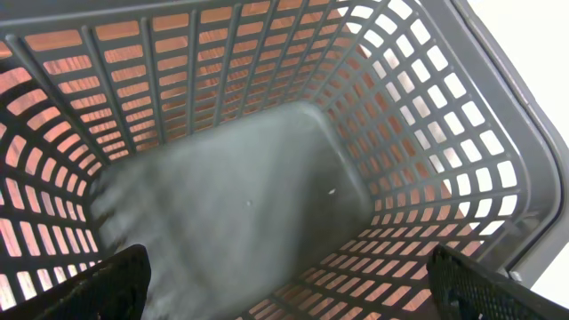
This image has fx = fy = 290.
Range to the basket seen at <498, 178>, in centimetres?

Somewhere near 29.0 centimetres.

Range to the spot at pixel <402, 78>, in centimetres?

Somewhere near 34.5 centimetres.

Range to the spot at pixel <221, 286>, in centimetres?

Somewhere near 35.6 centimetres.

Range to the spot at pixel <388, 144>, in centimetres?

Somewhere near 39.6 centimetres.

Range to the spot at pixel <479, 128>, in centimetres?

Somewhere near 29.5 centimetres.

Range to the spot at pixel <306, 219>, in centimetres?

Somewhere near 41.8 centimetres.

